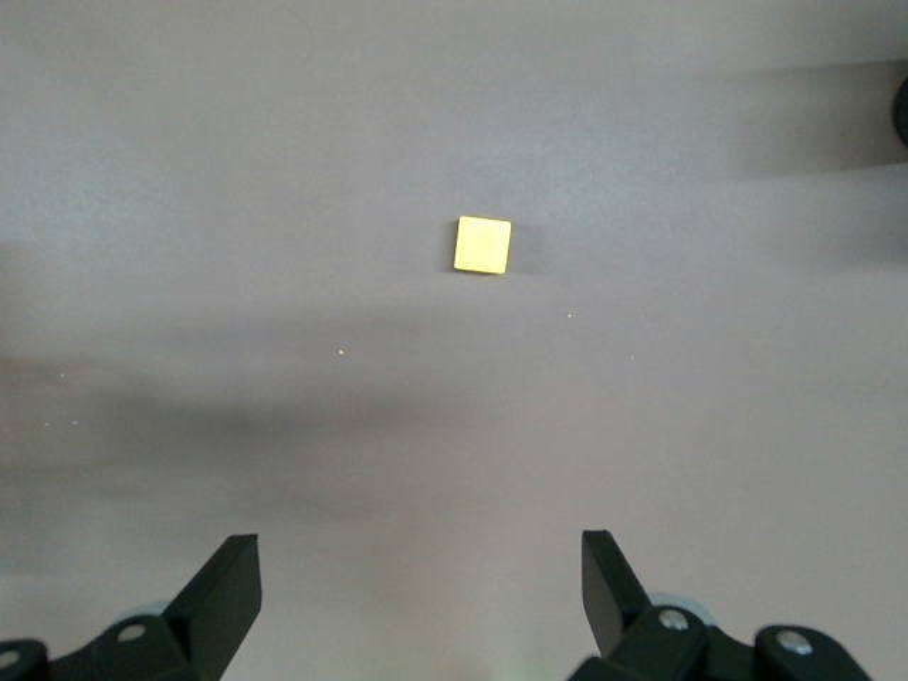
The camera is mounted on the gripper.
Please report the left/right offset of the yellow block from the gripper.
Best guess: 4.0cm to the right.
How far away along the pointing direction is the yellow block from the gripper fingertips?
I'd say 37.9cm.
